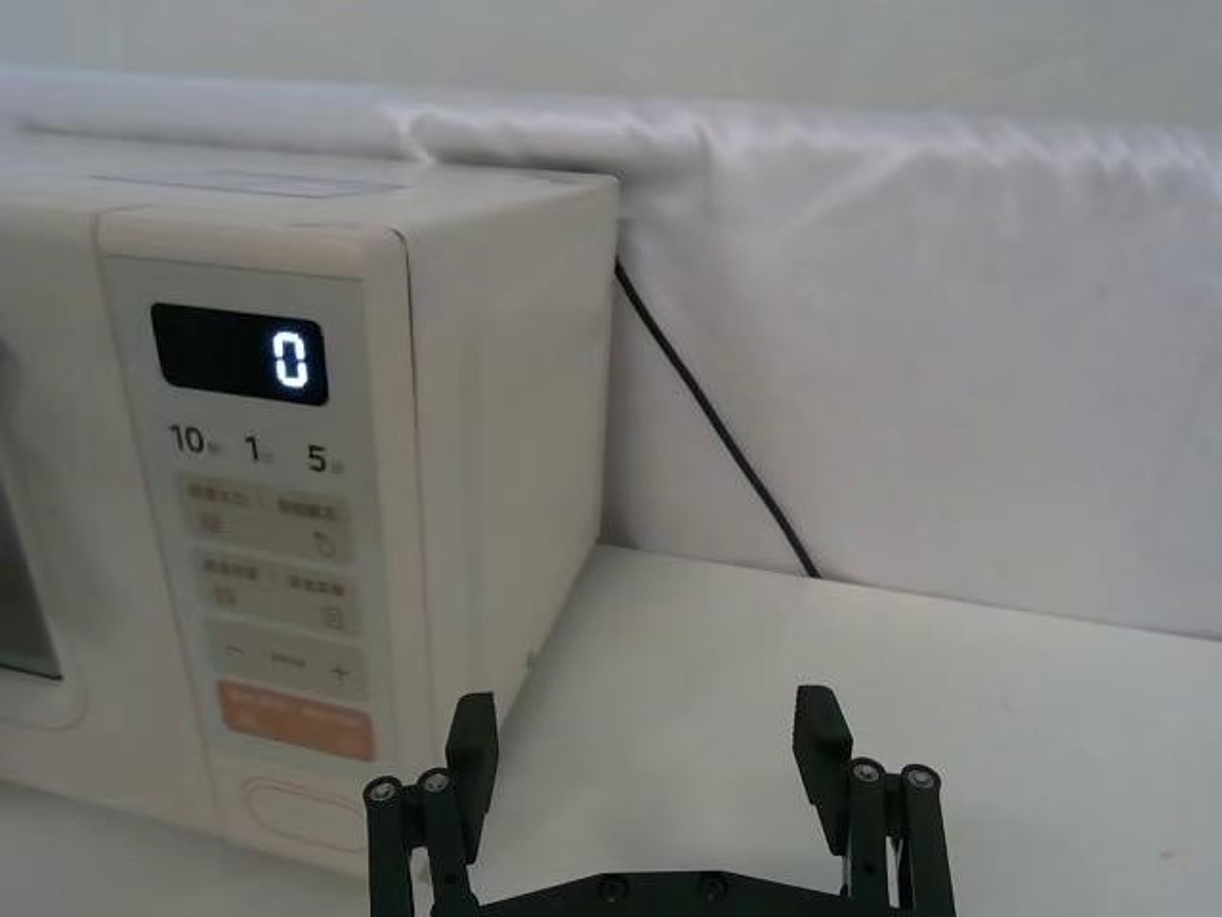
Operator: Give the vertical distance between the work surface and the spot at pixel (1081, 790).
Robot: 0.0 cm.
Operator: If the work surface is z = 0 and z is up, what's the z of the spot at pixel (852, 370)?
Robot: 15.5 cm.
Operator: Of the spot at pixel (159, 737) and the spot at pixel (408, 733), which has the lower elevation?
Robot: The spot at pixel (159, 737).
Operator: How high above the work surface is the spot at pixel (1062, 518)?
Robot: 7.5 cm.
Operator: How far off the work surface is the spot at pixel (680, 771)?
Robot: 0.0 cm.
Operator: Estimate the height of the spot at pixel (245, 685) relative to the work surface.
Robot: 10.1 cm.
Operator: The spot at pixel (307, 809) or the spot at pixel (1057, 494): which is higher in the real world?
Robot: The spot at pixel (1057, 494).
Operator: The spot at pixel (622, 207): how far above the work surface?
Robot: 23.9 cm.
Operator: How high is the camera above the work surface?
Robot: 27.9 cm.
